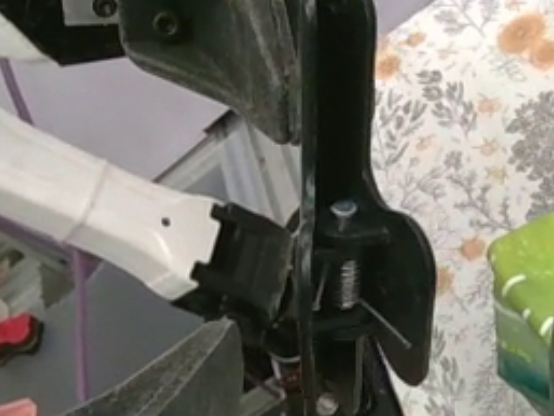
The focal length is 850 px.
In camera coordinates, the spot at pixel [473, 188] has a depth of 67.4 centimetres.
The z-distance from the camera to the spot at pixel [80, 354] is 86.7 centimetres.
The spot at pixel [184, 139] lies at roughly 94.7 centimetres from the camera.
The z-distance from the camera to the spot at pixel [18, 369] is 94.8 centimetres.
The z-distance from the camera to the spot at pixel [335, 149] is 14.5 centimetres.
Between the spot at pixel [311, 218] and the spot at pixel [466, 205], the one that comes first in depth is the spot at pixel [311, 218].
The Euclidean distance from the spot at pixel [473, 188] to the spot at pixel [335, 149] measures 54.9 centimetres.
